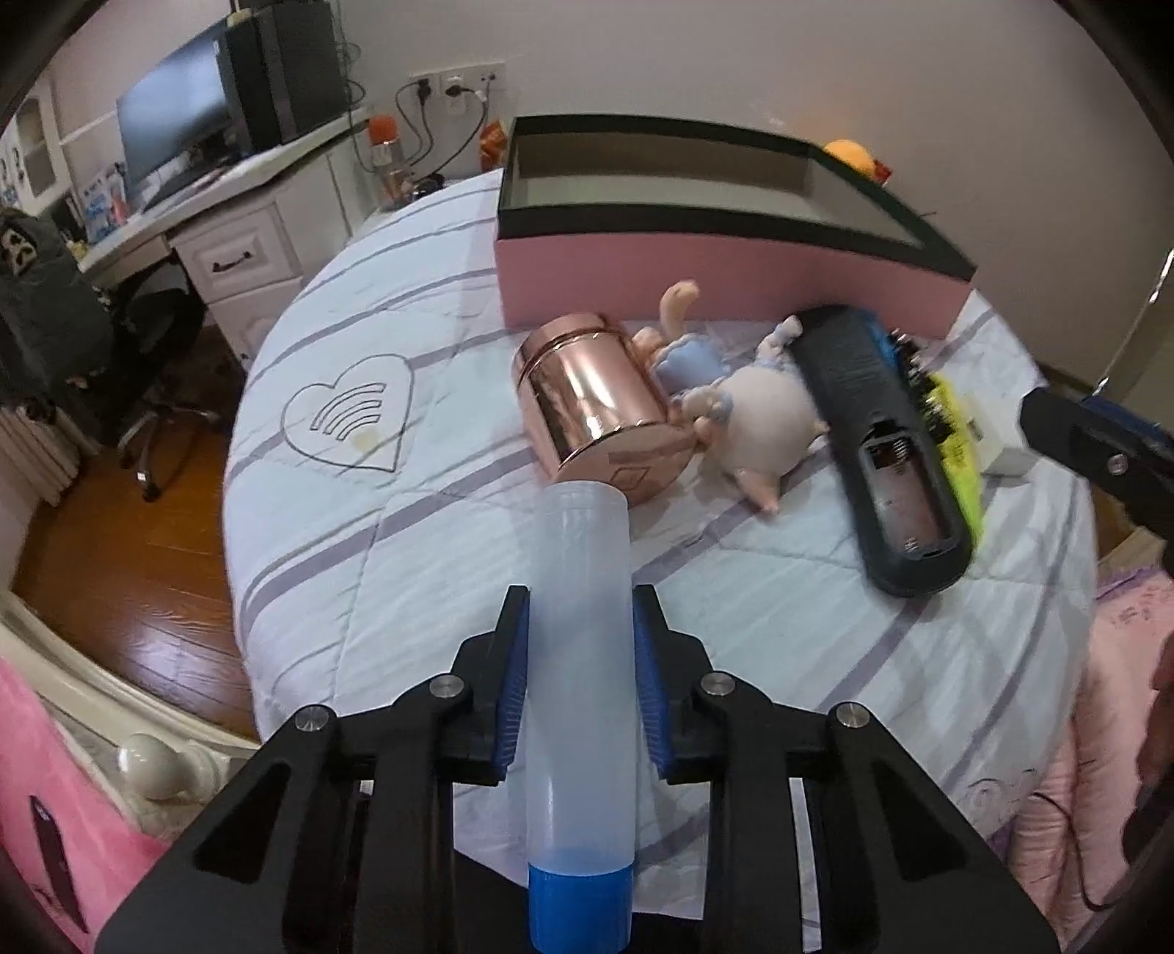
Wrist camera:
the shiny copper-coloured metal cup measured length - 6.6 cm.
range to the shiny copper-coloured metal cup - 12.1 cm.
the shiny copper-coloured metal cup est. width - 4.1 cm.
